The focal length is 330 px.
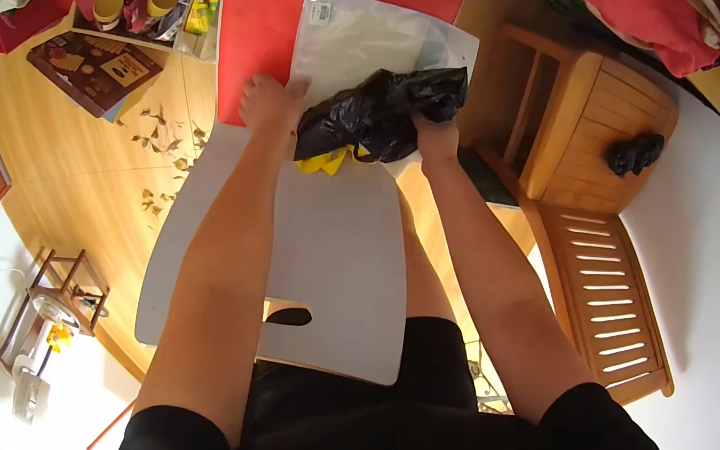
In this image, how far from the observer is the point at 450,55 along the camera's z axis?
0.480 m

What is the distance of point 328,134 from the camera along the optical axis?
1.709ft

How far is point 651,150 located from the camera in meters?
0.586

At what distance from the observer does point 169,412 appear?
16.8cm

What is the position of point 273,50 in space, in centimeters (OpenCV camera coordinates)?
(-13.6, -28.6, 46.9)

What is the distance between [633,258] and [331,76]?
0.886 m

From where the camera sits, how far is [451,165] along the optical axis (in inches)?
17.53

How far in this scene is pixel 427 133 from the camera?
1.608 feet

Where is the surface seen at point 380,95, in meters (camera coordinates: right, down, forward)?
(0.034, -0.209, 0.504)

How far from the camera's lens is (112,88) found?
626 mm

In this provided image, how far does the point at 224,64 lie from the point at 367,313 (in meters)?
0.469

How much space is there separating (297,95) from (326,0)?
0.161 m

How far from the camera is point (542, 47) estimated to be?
0.656 m

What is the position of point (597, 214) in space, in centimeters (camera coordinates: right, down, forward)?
(66.0, -4.5, 74.2)

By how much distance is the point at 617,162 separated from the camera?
0.578 m
